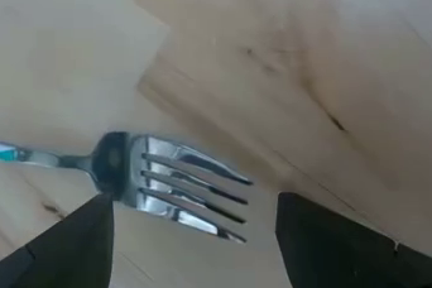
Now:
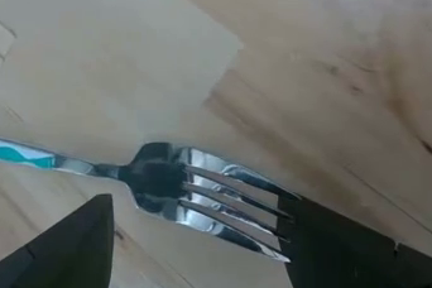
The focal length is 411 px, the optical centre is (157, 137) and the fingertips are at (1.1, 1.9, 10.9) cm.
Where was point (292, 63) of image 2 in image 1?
[213, 47]
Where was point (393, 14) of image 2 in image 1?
out of view
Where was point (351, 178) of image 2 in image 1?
[271, 154]
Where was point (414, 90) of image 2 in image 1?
[322, 69]
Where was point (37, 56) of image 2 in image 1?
out of view
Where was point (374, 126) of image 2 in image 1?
[288, 104]
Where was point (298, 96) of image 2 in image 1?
[220, 78]
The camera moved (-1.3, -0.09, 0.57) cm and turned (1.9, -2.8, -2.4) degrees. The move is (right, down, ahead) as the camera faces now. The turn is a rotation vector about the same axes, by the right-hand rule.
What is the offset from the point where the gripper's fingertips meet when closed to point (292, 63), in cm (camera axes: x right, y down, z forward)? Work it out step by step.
Same point in image 1: (213, 47)
Lens distortion: small
Without the rotation = (213, 47) rotated by (-1.9, 2.8, 2.4) degrees = (237, 63)
Parallax in x = 237 − 292 = -55 px
Pixels from centre = 237 − 157 = 80 px
Depth = (focal length × move right − pixels from centre × move ahead) ÷ parallax = (411 × (-1.3) − 80 × 0.57) ÷ (-55) = (-534.3 − 45.6) ÷ (-55) = -579.9 ÷ (-55) = 10.5 cm
Right of the camera = (x − centre x) × depth ÷ focal length = (292 − 157) × 10.5 ÷ 411 = 3.4 cm
Down from the camera = (y − centre y) × depth ÷ focal length = (63 − 137) × 10.5 ÷ 411 = -1.9 cm
From the fingertips = (right, down, depth) − fingertips = (3.4, -1.9, 10.5) − (1.1, 1.9, 10.9) = (2.3, -3.8, -0.4) cm
Between the fingers? no
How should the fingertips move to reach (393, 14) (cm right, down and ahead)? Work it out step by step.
Same point in image 1: out of view, so can't triangulate
Estimated depth ≈ 9.4 cm
Right of the camera = (x − centre x) × depth ÷ focal length = (393 − 157) × 9.4 ÷ 411 = 5.4 cm
Down from the camera = (y − centre y) × depth ÷ focal length = (14 − 137) × 9.4 ÷ 411 = -2.8 cm
From the fingertips = (right, down, depth) − fingertips = (5.4, -2.8, 9.4) − (1.1, 1.9, 10.9) = (4.3, -4.7, -1.5) cm
Between the fingers? no
